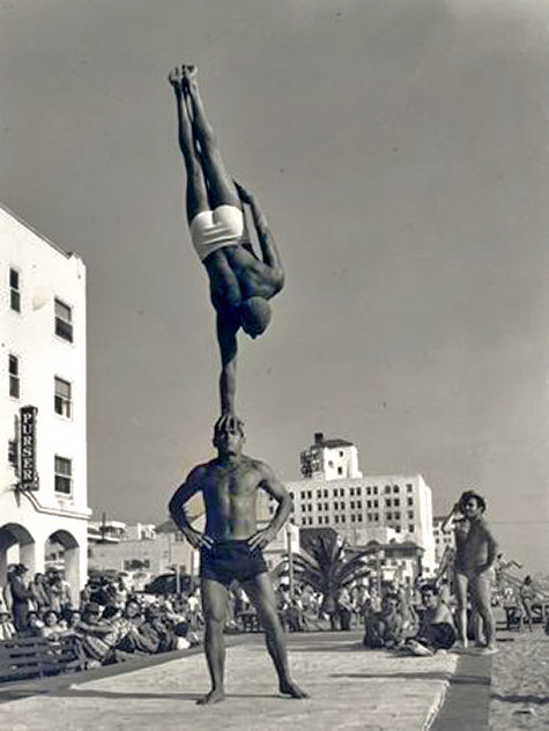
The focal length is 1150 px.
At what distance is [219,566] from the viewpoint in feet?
25.9

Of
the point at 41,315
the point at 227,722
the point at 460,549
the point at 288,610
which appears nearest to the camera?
the point at 227,722

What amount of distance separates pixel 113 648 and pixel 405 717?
8.58 meters

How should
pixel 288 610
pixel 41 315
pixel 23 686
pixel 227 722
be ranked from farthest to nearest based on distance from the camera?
pixel 41 315 > pixel 288 610 > pixel 23 686 > pixel 227 722

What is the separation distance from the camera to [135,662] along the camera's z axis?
13375 mm

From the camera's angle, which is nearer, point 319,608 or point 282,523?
point 282,523

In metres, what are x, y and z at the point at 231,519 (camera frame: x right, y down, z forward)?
(-0.29, 1.06, 7.91)

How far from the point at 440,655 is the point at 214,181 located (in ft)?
21.8

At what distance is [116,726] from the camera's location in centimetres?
682

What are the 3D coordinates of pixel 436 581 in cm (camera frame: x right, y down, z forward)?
(276, 368, 1970)

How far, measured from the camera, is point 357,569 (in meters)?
25.9

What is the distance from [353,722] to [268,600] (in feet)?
4.49

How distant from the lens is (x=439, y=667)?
1079 centimetres

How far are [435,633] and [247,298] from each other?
6621 mm

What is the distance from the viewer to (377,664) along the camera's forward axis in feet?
38.8

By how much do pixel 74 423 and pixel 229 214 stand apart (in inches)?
875

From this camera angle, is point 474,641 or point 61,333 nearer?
point 474,641

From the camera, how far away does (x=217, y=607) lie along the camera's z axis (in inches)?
312

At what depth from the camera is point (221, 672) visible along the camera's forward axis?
26.4ft

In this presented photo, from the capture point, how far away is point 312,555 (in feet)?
84.5

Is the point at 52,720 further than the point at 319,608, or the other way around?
the point at 319,608

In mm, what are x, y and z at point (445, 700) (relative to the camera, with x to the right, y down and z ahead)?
(1198, 2343, 8086)

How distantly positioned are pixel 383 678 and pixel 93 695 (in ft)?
8.60
